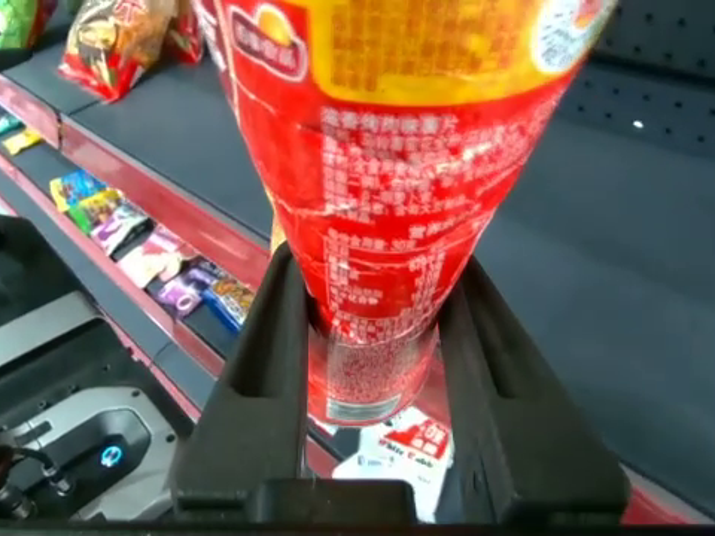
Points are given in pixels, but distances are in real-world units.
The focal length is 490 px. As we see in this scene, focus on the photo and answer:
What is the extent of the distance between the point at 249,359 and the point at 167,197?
1.309ft

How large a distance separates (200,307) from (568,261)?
68.3 centimetres

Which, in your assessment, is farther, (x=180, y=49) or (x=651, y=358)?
(x=180, y=49)

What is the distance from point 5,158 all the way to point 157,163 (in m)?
1.227

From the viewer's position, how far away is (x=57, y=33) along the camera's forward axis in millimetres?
791

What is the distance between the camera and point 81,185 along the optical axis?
118.3cm

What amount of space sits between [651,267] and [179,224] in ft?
1.254

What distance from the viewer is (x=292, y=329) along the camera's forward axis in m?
0.096

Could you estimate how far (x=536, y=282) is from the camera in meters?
0.346

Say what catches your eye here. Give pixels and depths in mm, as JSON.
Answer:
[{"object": "shelf", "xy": [691, 268], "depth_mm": 344}]

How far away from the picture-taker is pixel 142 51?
0.625 metres

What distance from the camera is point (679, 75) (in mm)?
404

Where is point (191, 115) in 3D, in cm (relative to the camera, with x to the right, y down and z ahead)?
(-19.4, -17.8, 55.3)

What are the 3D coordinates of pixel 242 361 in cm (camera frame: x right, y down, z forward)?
(-2.1, 1.7, 8.6)

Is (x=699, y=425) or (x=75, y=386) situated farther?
(x=75, y=386)

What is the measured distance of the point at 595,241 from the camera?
14.48 inches

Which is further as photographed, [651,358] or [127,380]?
[127,380]

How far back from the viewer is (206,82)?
610 mm
